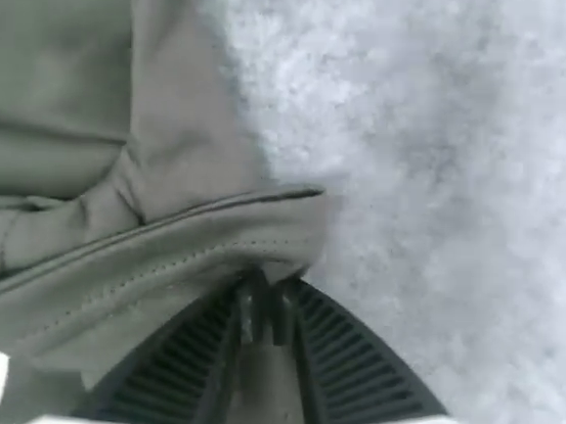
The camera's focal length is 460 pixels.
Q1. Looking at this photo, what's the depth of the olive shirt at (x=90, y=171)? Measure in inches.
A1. approximately 4.6 inches

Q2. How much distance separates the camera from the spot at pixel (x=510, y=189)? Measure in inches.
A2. approximately 6.0 inches

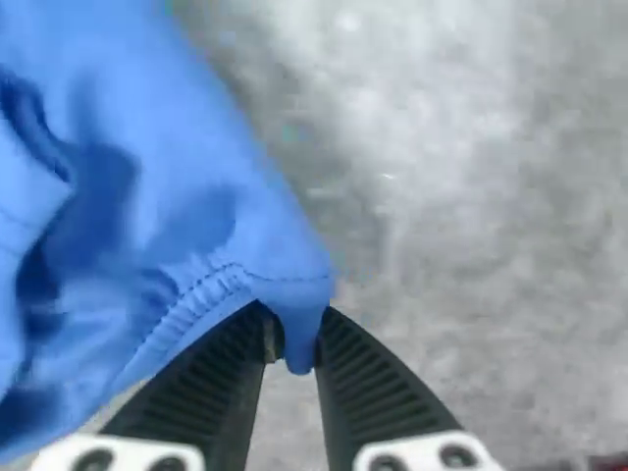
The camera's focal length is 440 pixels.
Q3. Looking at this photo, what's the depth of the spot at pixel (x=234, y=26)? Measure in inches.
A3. approximately 4.5 inches

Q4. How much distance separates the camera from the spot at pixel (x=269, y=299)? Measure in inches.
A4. approximately 4.8 inches

